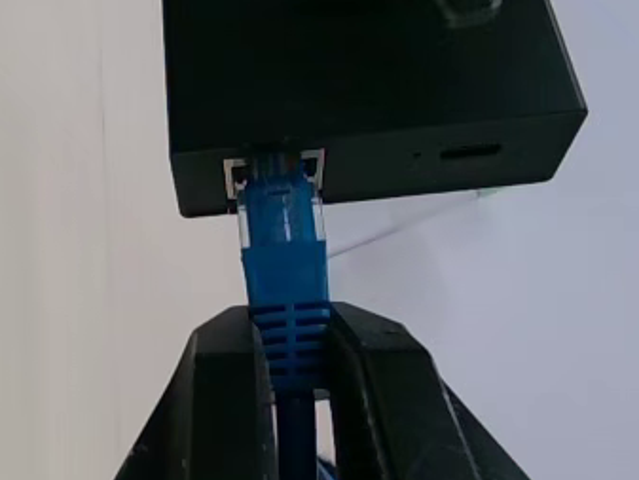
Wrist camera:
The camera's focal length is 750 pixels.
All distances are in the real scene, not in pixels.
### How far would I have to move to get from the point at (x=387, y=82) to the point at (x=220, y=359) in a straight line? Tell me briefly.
Roughly 4.7 cm.

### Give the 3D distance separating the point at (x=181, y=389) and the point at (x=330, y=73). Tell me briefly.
They're about 5.1 cm apart.

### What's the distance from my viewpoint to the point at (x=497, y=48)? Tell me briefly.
It's roughly 10.7 cm from the lens.

